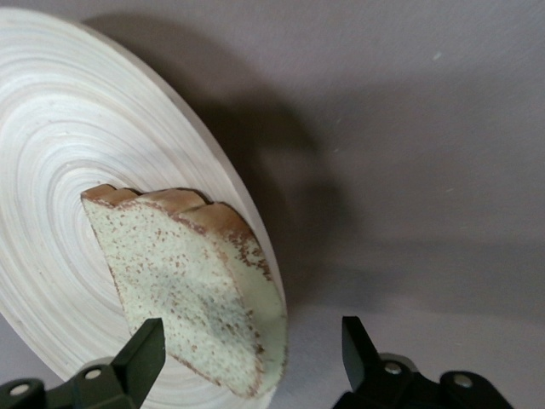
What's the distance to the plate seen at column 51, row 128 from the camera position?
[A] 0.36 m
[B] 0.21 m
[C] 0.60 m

B

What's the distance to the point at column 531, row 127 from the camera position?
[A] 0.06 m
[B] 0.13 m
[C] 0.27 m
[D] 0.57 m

B

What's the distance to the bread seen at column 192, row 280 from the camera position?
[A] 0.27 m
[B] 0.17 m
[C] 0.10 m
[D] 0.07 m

B

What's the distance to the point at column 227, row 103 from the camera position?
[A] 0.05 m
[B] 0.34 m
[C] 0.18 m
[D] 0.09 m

C

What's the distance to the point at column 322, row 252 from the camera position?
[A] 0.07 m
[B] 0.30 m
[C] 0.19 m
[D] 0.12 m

C

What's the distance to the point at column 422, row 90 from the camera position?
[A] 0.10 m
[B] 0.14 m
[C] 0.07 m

B

